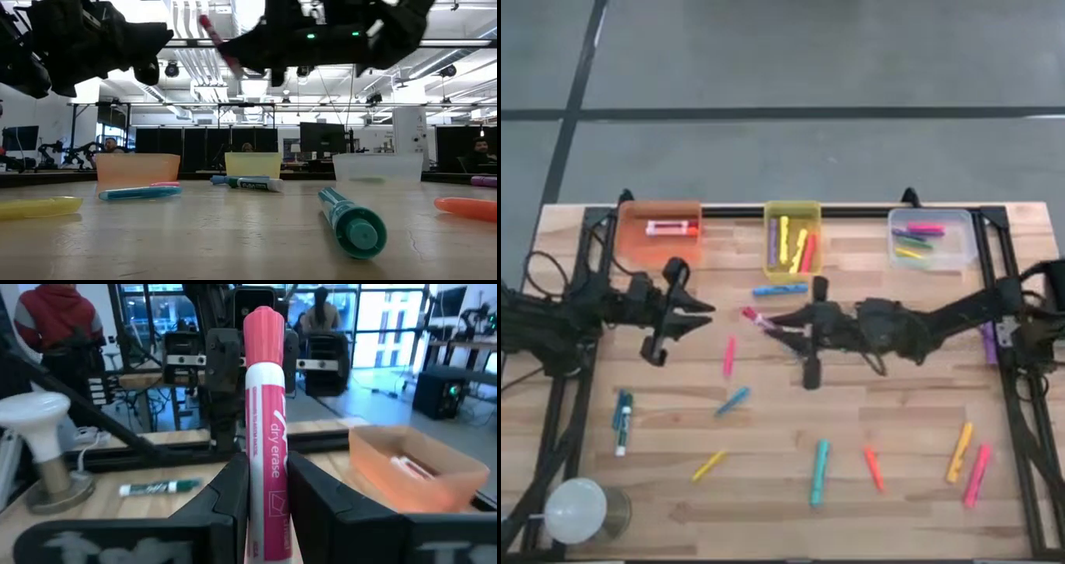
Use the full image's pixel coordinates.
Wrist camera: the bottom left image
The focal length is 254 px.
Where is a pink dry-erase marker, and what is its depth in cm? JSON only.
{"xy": [265, 432], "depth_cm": 9.9}
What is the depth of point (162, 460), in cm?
50.2
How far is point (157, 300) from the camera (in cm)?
321.5
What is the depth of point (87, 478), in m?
0.45
